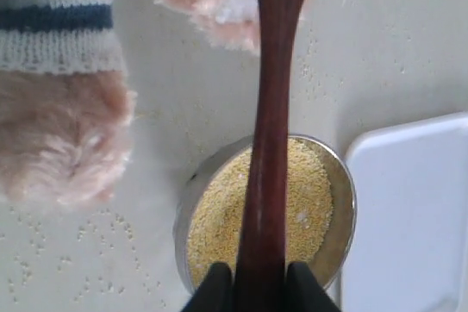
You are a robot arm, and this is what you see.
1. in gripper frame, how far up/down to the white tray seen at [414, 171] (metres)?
Move 0.073 metres down.
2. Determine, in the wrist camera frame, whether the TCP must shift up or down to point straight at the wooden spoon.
It's up.
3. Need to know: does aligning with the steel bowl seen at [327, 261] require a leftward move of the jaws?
no
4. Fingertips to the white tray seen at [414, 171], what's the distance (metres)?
About 0.361 metres straight-line.
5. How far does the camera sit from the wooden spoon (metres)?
I'd say 0.107 metres.
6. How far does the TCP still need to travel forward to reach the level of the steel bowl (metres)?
0.181 metres ahead.
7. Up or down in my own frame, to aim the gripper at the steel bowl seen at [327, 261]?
Move the gripper down.
